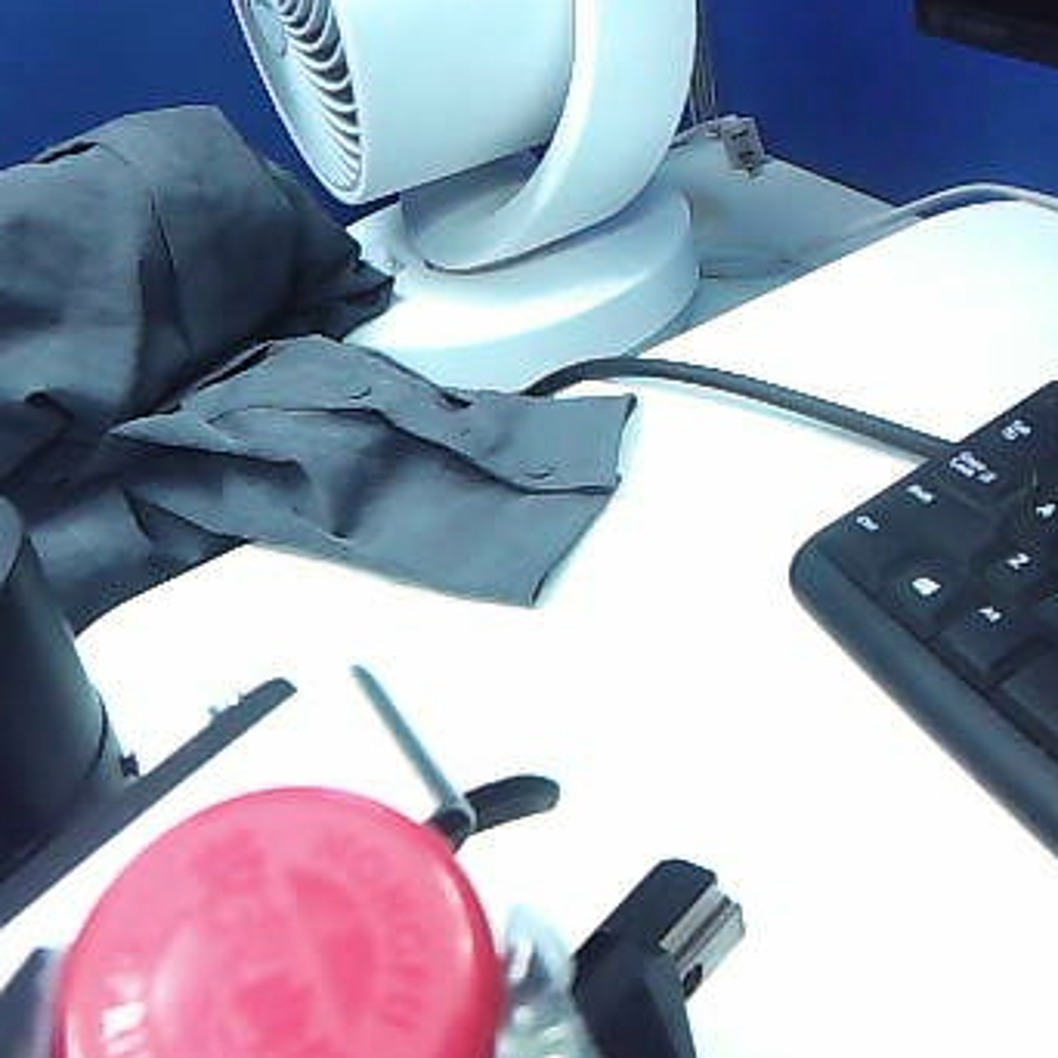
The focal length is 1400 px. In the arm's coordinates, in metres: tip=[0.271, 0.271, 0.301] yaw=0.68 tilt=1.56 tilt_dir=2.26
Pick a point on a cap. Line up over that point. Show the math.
Cap: pixel (279, 972)
Where the gripper would land: (282, 975)
Gap right in the image ~ 0.001 m
Gap up in the image ~ -0.003 m
Image right, in the arm's axes = (cos(yaw), sin(yaw)) = (cos(0.68), sin(0.68)) = (0.778, 0.629)
Image up, in the arm's axes = (-sin(yaw), cos(yaw)) = (-0.629, 0.778)
Move = gap right * image right + gap up * image up = 0.001 * (0.778, 0.629) + (-0.003) * (-0.629, 0.778) = (0.003, -0.002) m
New position = tip + move = (0.271, 0.271) + (0.003, -0.002) = (0.274, 0.269) m
Distance to move = sqrt(0.003**2 + (-0.002)**2) = 0.004 m
Lined up already (within 0.02 m)? 0.004 < 0.02, so yes
